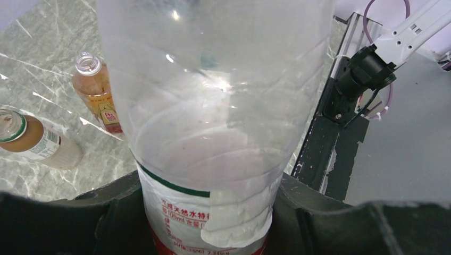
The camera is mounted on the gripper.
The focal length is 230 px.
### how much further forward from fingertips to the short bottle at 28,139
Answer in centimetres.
9.5

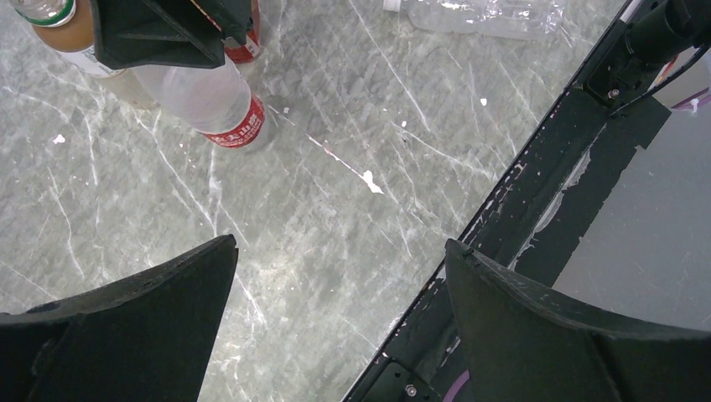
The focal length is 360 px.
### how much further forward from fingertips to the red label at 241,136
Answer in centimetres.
18.7

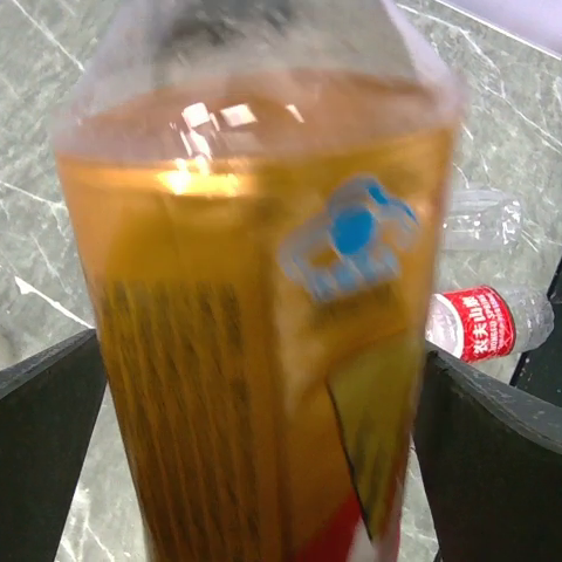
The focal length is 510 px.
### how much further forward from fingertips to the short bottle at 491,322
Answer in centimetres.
15.9

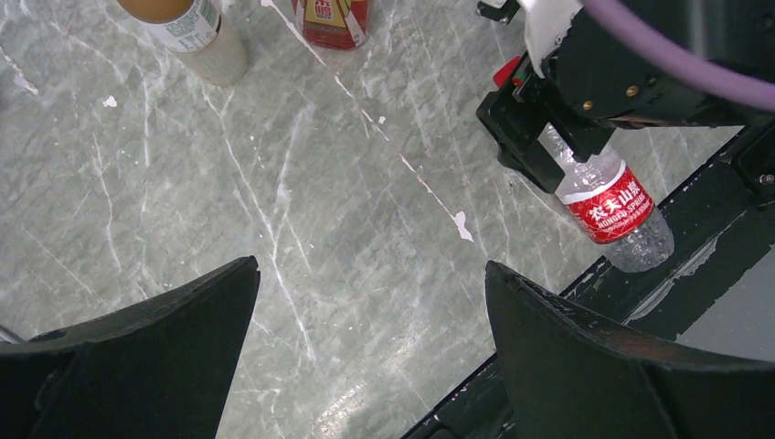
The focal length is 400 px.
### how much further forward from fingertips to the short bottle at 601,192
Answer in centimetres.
15.9

